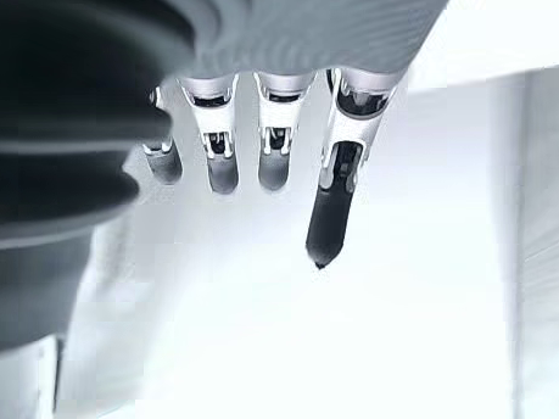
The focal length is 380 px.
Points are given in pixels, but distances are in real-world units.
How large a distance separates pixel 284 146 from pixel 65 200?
0.403 feet

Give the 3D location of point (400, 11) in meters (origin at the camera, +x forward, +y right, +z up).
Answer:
(0.074, 0.021, 0.034)

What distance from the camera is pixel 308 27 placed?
3.29 inches

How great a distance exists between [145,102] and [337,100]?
0.097 m

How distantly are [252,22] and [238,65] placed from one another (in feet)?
0.052

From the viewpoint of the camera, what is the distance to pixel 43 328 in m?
0.054

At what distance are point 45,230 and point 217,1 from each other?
0.039 m

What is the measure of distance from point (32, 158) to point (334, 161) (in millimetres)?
108

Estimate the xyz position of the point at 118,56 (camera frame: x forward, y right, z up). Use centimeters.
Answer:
(4.5, -1.9, 1.8)

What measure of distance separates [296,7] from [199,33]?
0.081 feet

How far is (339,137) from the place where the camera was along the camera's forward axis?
0.420ft

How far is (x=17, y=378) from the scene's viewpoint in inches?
2.15

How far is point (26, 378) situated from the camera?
5.6 cm

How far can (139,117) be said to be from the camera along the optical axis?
0.162 feet

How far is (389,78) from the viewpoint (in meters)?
0.106

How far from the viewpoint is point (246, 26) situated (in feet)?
0.259

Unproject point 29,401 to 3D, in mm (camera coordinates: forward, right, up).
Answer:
(58, -42, -32)

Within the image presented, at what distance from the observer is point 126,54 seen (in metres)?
0.046
